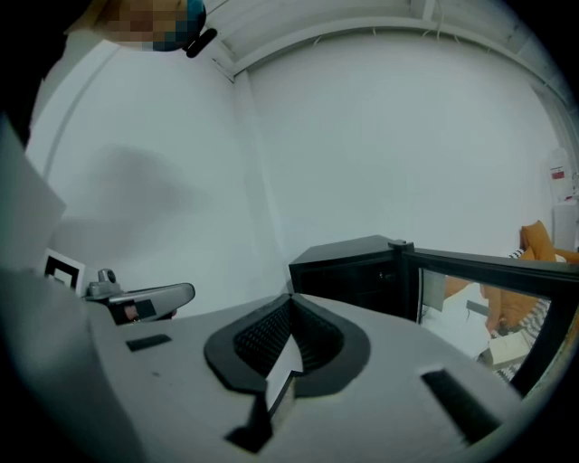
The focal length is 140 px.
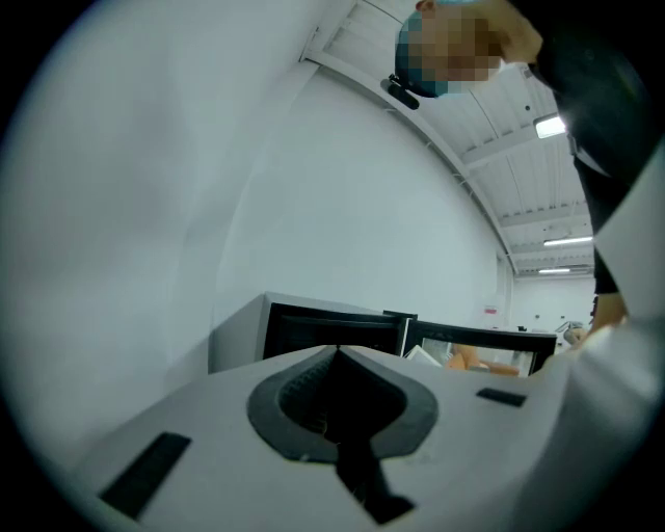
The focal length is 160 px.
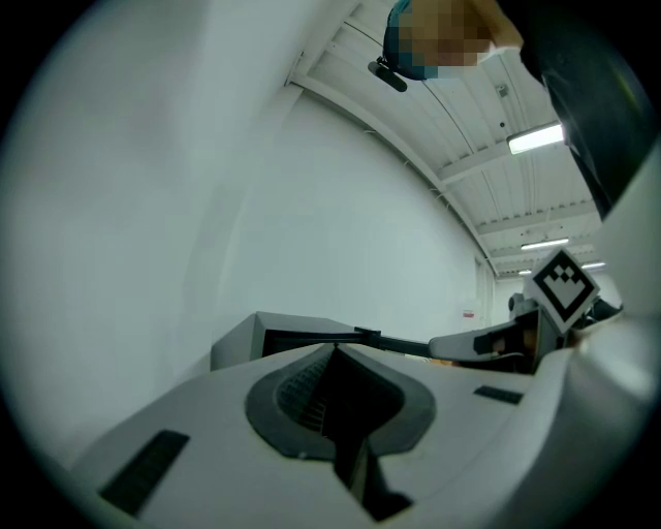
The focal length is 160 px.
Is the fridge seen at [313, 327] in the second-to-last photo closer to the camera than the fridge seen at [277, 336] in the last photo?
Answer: yes
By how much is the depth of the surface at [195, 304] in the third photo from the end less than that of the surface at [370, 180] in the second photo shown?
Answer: 46.9cm
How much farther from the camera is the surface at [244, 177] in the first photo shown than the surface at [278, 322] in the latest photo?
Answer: 39.2cm
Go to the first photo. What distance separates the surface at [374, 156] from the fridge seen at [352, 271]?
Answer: 64.4cm
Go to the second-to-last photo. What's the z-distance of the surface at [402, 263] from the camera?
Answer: 95.0cm
